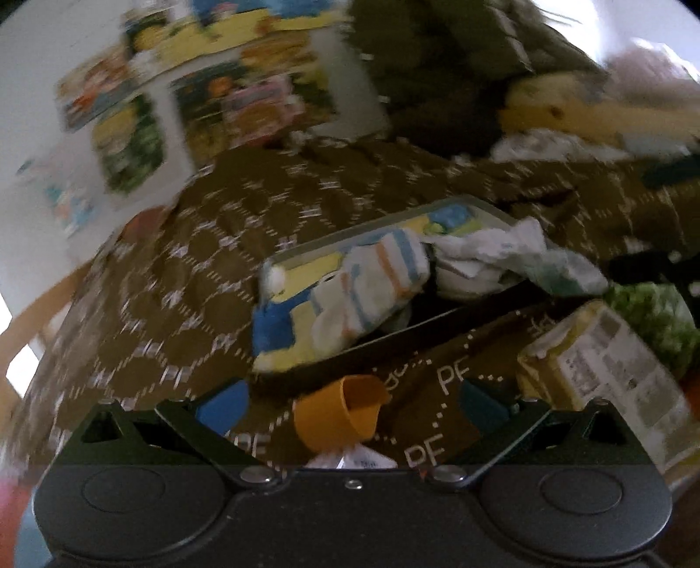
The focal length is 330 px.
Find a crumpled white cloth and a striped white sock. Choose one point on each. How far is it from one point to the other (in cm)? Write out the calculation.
Crumpled white cloth: at (503, 258), depth ≈ 32.0 cm
Striped white sock: at (372, 284), depth ≈ 32.8 cm
Difference across the image ≈ 14.3 cm
Depth difference = 32.8 − 32.0 = 0.8 cm
Straight-line distance = √(difference across the image² + depth difference²) = √(14.3² + 0.8²) = 14.3 cm
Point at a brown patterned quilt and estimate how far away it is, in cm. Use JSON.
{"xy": [197, 271], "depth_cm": 47.0}
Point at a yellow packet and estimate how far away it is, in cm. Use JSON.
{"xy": [613, 376], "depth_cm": 16.1}
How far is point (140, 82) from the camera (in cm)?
74.5
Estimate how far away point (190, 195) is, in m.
0.641
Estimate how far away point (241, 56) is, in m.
0.830
